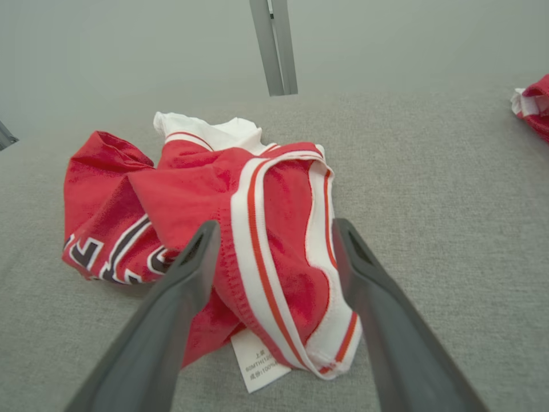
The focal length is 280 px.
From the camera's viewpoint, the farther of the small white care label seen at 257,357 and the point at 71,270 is the point at 71,270.
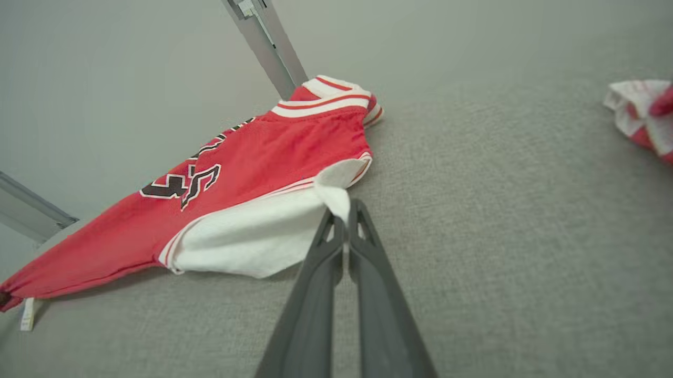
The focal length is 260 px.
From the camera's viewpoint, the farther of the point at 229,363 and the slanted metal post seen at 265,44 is the slanted metal post seen at 265,44.
